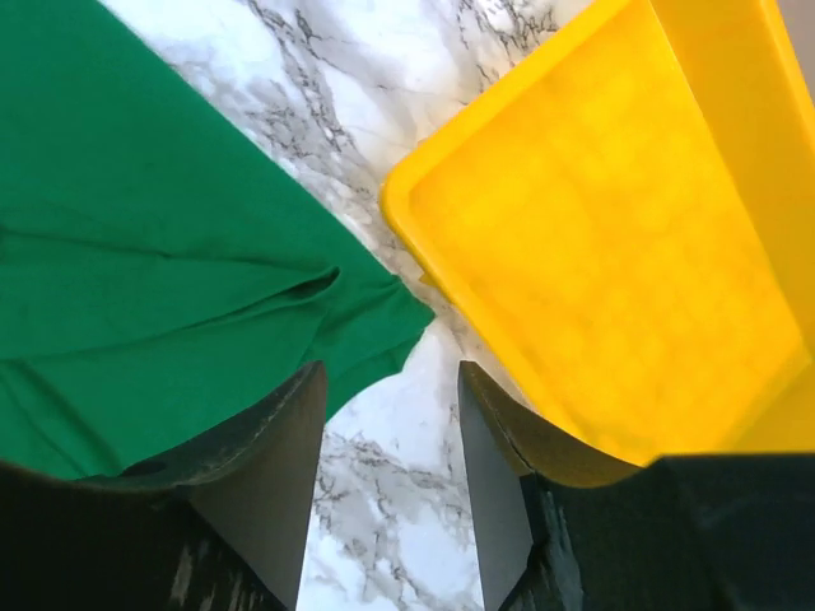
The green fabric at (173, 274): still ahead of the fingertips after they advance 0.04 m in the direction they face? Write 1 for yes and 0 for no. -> 1
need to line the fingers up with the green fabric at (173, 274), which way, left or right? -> left
